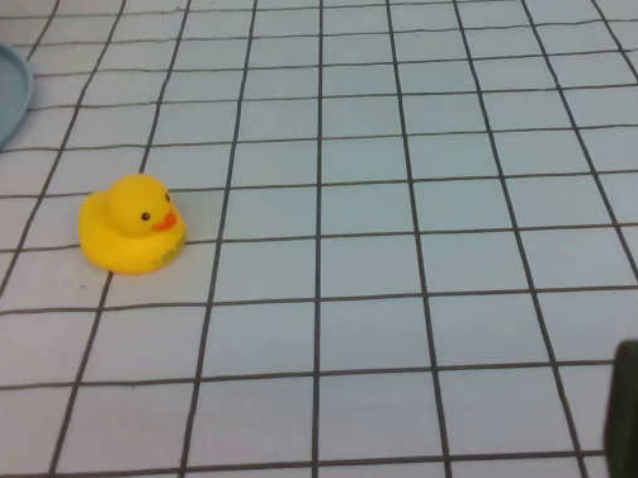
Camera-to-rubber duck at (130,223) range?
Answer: 31.9 cm or so.
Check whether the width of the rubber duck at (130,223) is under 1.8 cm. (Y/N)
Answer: N
